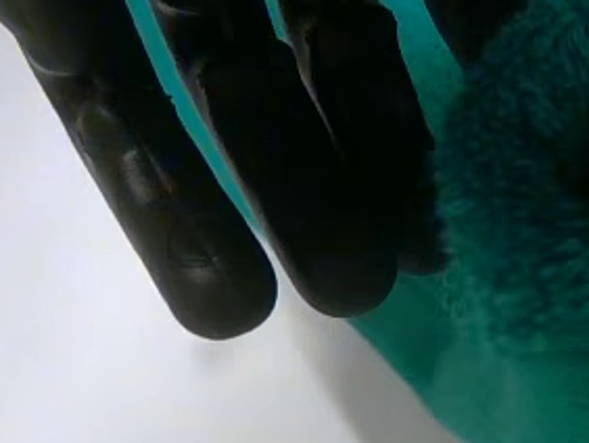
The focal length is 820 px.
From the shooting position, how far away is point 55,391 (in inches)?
11.63

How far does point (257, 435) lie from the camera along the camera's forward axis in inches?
7.89

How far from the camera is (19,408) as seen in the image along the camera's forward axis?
0.310 metres

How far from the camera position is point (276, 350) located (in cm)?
20.8

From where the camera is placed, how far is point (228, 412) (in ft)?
0.696

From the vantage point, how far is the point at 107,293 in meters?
0.305

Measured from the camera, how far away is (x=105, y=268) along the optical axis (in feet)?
1.044
